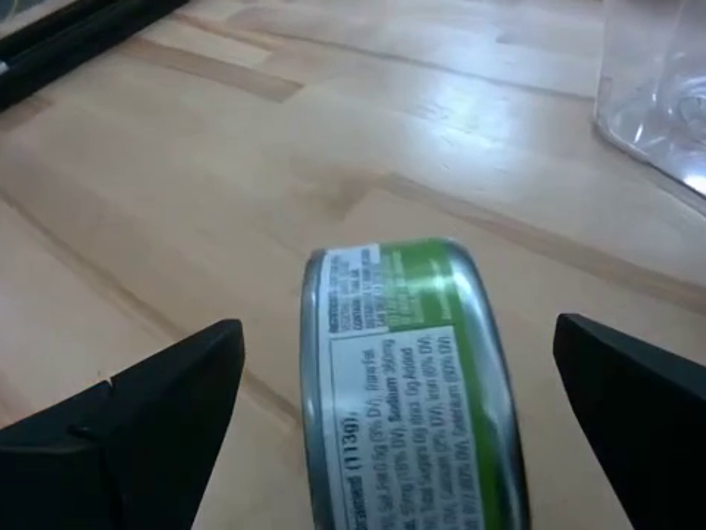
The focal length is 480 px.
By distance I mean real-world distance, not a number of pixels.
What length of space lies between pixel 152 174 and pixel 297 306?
0.453ft

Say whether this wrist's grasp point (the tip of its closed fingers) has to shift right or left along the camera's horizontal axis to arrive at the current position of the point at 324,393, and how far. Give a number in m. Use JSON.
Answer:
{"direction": "left", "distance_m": 0.018}

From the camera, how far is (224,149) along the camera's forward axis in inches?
10.92

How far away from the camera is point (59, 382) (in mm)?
195

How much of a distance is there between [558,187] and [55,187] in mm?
277

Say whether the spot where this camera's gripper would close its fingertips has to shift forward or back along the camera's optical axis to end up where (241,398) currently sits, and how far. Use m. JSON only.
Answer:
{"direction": "forward", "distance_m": 0.066}

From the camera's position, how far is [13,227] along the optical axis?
267mm

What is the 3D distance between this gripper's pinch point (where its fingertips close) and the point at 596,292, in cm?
10.3

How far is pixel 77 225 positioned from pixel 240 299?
0.12m

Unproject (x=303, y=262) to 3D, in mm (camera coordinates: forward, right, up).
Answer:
(211, -21, 1)

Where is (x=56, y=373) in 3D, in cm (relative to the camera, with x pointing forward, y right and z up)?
(19.8, -12.1, -4.4)

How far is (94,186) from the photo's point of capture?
278mm

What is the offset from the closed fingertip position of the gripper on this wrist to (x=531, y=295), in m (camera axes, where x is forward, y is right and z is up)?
(0.071, 0.055, 0.007)

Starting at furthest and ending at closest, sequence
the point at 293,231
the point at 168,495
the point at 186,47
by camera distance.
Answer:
1. the point at 186,47
2. the point at 293,231
3. the point at 168,495

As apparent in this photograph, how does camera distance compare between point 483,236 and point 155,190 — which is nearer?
point 483,236

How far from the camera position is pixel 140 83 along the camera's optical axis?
1.151ft

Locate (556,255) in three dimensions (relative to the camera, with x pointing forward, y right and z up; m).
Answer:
(0.189, 0.081, 0.004)

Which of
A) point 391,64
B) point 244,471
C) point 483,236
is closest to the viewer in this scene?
point 244,471

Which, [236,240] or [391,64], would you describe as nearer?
[236,240]

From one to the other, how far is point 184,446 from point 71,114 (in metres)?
0.34

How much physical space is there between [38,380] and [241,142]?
157mm

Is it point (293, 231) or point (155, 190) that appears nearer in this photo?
point (293, 231)

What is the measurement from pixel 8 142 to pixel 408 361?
0.36 metres

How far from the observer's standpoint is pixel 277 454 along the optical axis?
0.16m

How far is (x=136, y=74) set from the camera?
1.185ft

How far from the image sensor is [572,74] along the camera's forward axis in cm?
26.2

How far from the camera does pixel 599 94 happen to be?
0.25 metres
